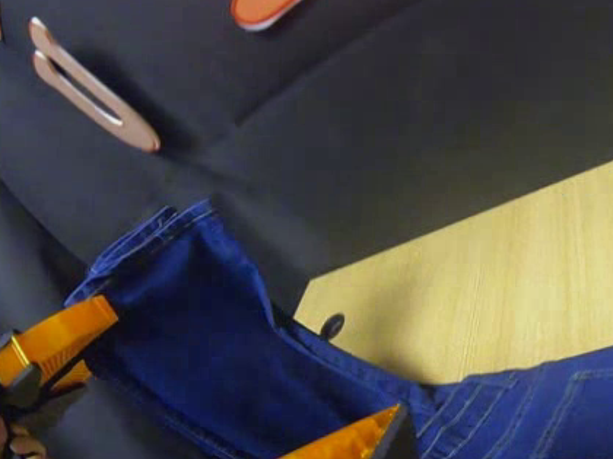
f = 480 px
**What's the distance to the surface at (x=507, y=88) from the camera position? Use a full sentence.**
The surface at (x=507, y=88) appears at a camera distance of 0.426 metres.

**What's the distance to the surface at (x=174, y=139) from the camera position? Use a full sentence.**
The surface at (x=174, y=139) appears at a camera distance of 0.678 metres.

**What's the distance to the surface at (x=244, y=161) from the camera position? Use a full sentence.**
The surface at (x=244, y=161) appears at a camera distance of 0.661 metres.

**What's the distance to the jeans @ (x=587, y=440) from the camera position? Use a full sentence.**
The jeans @ (x=587, y=440) appears at a camera distance of 0.248 metres.

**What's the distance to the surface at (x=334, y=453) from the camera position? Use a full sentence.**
The surface at (x=334, y=453) appears at a camera distance of 0.122 metres.

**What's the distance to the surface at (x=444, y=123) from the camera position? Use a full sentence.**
The surface at (x=444, y=123) appears at a camera distance of 0.494 metres.

